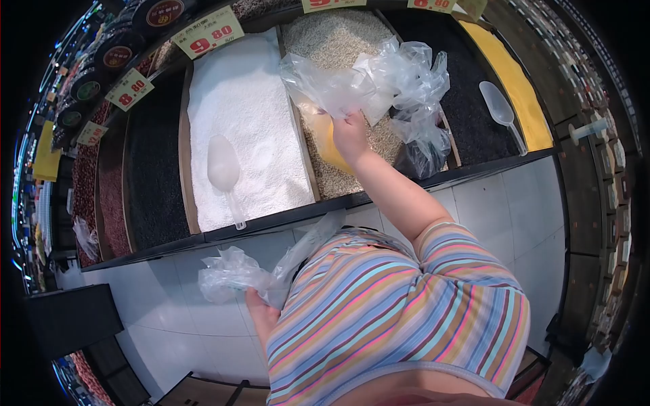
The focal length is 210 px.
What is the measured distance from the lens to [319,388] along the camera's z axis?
166 mm

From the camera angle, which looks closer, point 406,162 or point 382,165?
point 382,165

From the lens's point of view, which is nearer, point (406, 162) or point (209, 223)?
point (406, 162)

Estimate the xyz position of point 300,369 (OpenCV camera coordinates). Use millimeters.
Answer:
(-34, 199, 202)

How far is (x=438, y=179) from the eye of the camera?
51.9 cm

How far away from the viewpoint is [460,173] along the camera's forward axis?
0.512m

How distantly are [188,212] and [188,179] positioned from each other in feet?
0.358

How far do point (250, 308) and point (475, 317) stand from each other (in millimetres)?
388

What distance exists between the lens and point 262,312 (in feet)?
1.205

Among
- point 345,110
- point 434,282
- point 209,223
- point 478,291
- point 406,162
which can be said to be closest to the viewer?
point 478,291

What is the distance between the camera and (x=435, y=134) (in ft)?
1.402

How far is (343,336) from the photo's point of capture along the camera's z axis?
206 mm

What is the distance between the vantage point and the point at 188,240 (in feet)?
1.851

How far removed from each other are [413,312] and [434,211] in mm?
211

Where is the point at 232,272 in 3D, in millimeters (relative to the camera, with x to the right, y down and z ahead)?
(-142, 93, 276)

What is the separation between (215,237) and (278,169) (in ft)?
0.903

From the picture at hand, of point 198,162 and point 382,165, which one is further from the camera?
point 198,162

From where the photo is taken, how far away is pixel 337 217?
55.3cm

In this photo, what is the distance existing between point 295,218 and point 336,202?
116 millimetres

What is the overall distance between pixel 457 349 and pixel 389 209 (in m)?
0.266

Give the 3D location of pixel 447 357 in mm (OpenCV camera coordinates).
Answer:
(106, 131, 126)

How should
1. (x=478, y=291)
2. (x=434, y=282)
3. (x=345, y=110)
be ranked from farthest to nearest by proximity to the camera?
1. (x=345, y=110)
2. (x=434, y=282)
3. (x=478, y=291)

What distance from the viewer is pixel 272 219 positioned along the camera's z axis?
0.541 metres
